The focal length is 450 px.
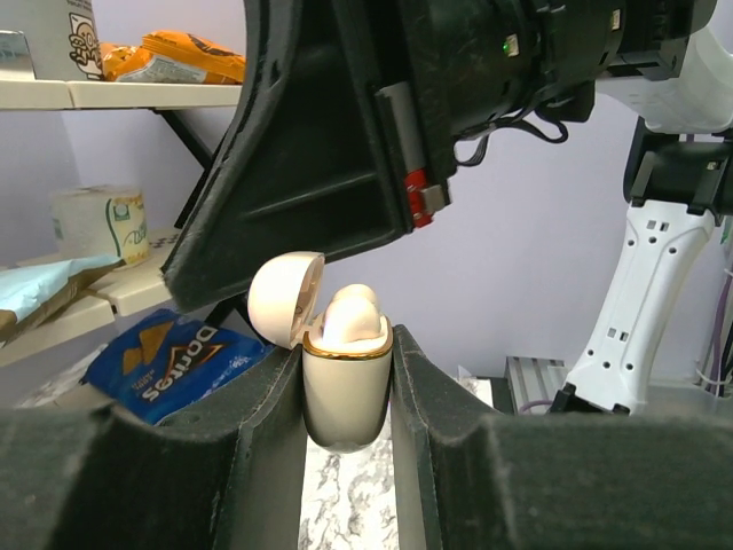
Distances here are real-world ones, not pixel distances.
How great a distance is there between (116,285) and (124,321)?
0.421 meters

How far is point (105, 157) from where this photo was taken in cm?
73.1

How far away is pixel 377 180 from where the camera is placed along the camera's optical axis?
14.8cm

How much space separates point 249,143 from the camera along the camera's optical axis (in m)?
0.136

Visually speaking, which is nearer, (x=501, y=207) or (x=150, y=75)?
(x=150, y=75)

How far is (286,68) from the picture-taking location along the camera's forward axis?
0.129 meters

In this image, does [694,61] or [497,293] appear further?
[497,293]

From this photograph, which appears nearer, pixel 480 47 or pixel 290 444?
pixel 290 444

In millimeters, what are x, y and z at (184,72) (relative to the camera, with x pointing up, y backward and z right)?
(225, -483, -200)

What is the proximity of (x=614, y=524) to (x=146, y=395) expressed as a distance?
0.676m

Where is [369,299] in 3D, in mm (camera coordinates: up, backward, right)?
(-5, -118, 0)

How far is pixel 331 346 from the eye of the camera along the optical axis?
0.107 meters

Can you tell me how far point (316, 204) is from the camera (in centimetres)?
15.2

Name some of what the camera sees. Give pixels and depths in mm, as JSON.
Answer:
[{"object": "glossy cream charging case", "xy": [347, 390], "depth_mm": 104}]

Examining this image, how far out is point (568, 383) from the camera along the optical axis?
42.2cm

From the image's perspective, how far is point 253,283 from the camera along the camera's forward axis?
113mm

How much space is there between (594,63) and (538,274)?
53.6 centimetres

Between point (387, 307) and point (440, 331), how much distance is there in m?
0.097
